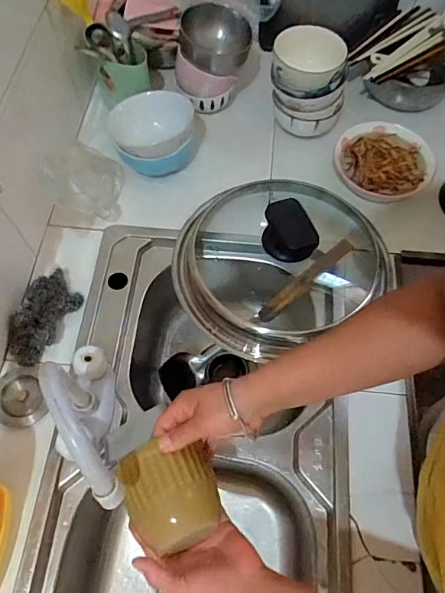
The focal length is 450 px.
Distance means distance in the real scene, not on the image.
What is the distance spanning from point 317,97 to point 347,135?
0.280 ft

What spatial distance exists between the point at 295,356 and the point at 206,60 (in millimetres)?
584

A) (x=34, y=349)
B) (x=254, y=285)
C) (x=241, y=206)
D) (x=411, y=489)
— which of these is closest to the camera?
(x=411, y=489)

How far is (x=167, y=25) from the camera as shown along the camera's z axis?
86.9cm

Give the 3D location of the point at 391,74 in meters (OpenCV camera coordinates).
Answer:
(0.313, -0.407, 0.826)

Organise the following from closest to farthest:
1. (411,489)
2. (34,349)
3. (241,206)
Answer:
1. (411,489)
2. (34,349)
3. (241,206)

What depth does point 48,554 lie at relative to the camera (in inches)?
21.66

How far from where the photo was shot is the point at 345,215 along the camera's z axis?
77.2 centimetres

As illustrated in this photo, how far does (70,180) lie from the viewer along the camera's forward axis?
707 millimetres

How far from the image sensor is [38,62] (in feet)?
2.538

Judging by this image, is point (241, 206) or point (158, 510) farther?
point (241, 206)

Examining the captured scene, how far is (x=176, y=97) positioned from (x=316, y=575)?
75.7 cm

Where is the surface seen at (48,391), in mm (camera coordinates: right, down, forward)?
(-145, 80, 376)

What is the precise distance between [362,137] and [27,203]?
1.895 feet

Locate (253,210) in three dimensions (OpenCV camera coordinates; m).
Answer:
(0.056, -0.151, 0.798)

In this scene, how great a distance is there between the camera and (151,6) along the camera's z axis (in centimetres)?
88.7

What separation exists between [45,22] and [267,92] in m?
0.396

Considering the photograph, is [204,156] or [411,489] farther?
[204,156]

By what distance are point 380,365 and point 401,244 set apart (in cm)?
38.7

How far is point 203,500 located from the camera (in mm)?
427

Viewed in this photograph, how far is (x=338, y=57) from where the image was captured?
0.806 m

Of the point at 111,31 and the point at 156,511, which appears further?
the point at 111,31

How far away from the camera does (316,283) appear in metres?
0.857
